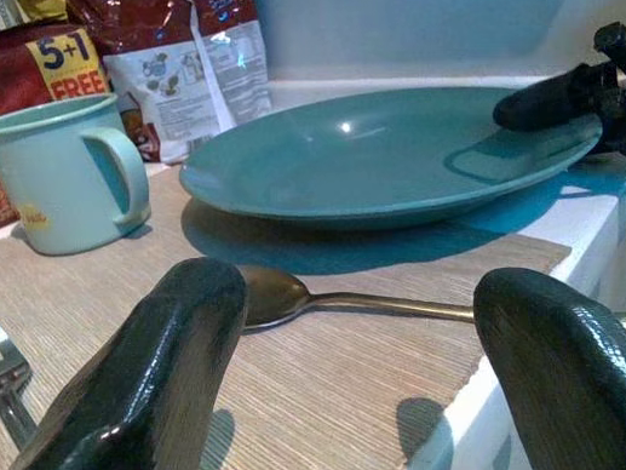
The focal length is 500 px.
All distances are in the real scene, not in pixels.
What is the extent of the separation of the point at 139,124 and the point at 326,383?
13.85 inches

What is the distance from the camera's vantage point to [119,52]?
40.7cm

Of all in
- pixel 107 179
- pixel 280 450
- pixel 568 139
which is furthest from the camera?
pixel 107 179

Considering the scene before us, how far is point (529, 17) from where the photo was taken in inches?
13.22

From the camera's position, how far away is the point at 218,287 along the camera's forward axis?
8.8 centimetres

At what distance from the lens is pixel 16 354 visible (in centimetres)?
19.1

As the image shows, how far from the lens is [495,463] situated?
0.16 meters

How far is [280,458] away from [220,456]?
0.02 meters

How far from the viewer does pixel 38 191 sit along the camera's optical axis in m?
0.28

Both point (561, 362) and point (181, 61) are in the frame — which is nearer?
point (561, 362)

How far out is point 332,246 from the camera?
0.24 metres

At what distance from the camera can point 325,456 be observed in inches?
5.31

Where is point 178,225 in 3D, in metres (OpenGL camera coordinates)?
(-0.082, 0.005, -0.304)

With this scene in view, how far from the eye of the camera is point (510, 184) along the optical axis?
0.19m

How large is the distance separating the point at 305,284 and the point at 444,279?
0.06m

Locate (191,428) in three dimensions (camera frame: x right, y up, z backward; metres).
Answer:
(-0.019, -0.030, -0.077)

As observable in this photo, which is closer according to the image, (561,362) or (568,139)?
(561,362)

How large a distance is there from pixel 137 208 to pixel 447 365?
202mm

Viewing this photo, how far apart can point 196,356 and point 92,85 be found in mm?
387

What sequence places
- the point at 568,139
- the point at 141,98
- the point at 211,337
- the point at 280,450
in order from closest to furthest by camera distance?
the point at 211,337 → the point at 280,450 → the point at 568,139 → the point at 141,98

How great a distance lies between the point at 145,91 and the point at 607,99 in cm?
34.4

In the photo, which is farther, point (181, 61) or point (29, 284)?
point (181, 61)

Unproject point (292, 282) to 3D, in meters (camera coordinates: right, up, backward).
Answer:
(-0.009, -0.020, -0.208)
